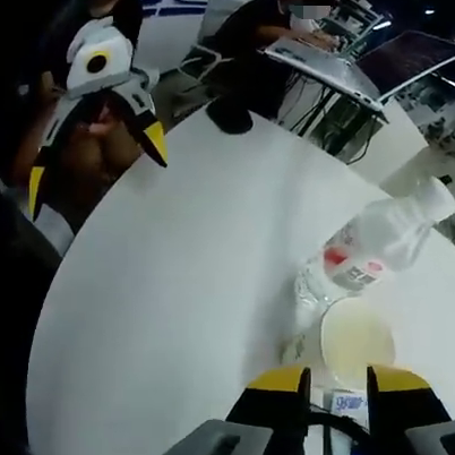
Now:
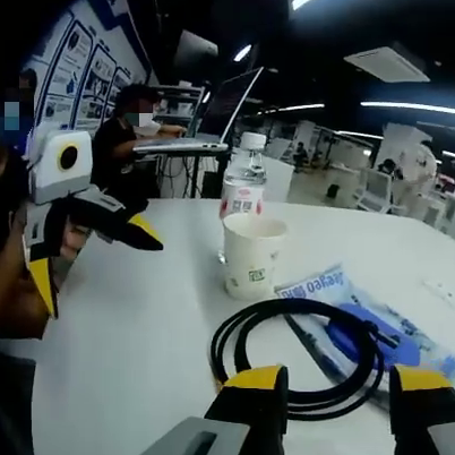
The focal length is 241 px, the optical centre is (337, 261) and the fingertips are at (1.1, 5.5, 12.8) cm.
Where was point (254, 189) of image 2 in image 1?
[387, 270]
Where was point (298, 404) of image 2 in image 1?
out of view
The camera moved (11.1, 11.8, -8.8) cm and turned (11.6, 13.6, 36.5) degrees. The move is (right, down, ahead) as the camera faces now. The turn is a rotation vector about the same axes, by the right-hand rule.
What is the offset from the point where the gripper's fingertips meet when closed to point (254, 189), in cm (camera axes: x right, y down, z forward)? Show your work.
In image 1: (387, 270)
Lens distortion: small
Without the rotation = (387, 270) rotated by (-11.6, -13.6, -36.5) degrees = (344, 302)
Shift in y = 302 - 189 = 113 px
Pixels from centre = 302 - 261 = 41 px
Depth = (focal length * move down - pixels from centre * move ahead) / shift = (241 * 11.8 - 41 * (-8.8)) / 113 = (2843.8 - (-360.8)) / 113 = 3204.6 / 113 = 28.4 cm
Right of the camera ≈ -10.5 cm
Down from the camera ≈ -9.1 cm
From the fingertips = (right, down, depth) - fingertips = (-10.5, -9.1, 28.4) - (1.1, 5.5, 12.8) = (-11.6, -14.6, 15.6) cm
Between the fingers? no
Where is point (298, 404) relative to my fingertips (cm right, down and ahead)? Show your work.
In image 1: out of view, so can't triangulate
Depth ≈ 15.5 cm
Right of the camera ≈ -2.9 cm
Down from the camera ≈ 10.7 cm
From the fingertips = (right, down, depth) - fingertips = (-2.9, 10.7, 15.5) - (1.1, 5.5, 12.8) = (-4.0, 5.2, 2.7) cm
Between the fingers? no
